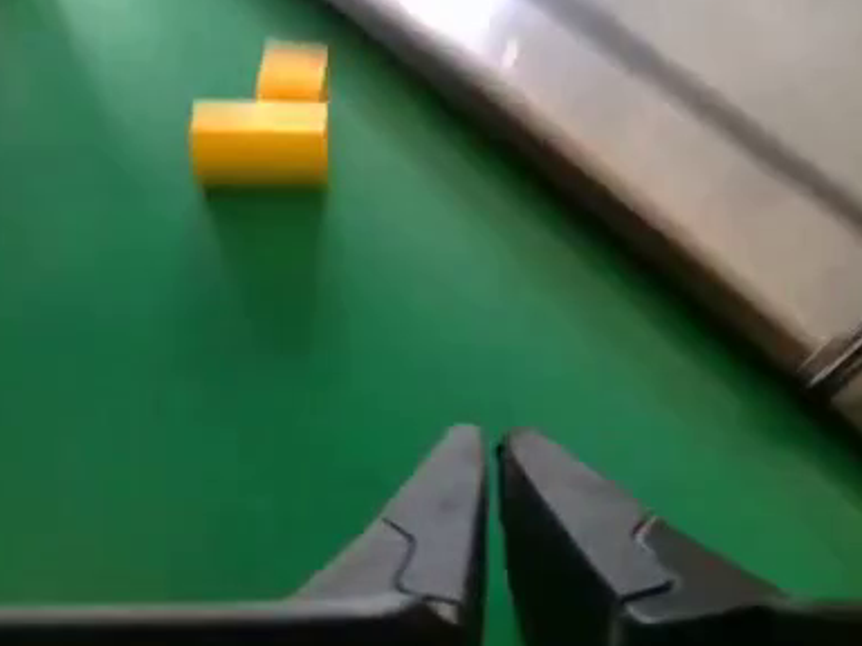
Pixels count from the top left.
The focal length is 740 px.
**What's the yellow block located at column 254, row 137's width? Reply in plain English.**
Around 1.4 inches, I'd say.

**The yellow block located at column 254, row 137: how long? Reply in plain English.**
2.3 inches or so.

